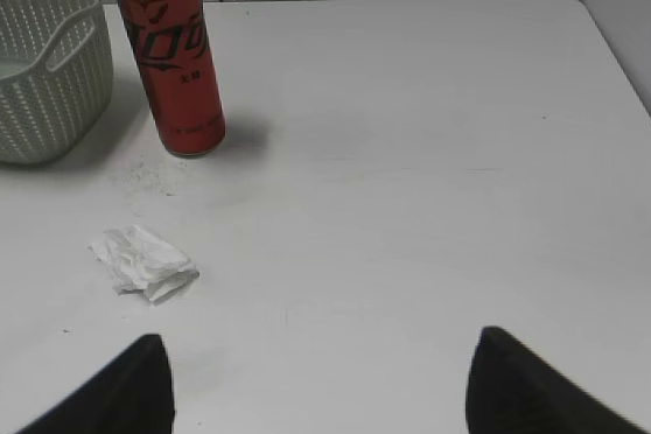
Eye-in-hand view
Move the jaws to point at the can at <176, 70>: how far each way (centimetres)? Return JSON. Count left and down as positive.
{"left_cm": 9.6, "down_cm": -2.7}
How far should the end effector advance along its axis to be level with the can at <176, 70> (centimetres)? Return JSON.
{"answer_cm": 32.1}
